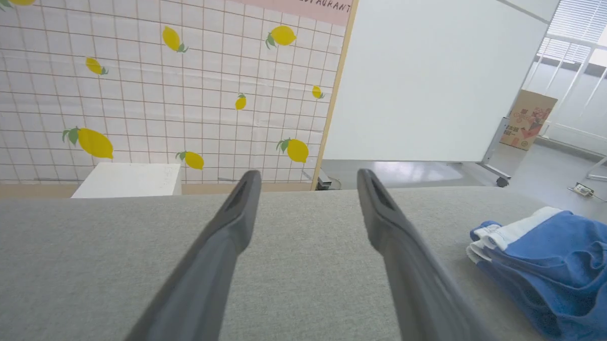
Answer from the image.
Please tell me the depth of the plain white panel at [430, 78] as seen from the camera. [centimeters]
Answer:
About 109.8 cm
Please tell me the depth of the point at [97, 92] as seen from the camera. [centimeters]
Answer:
About 59.6 cm
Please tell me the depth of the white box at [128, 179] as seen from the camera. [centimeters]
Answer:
About 65.1 cm
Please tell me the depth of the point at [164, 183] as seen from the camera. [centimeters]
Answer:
About 66.6 cm
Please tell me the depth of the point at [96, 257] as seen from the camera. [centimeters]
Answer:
About 20.4 cm
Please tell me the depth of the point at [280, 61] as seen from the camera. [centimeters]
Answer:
About 69.7 cm
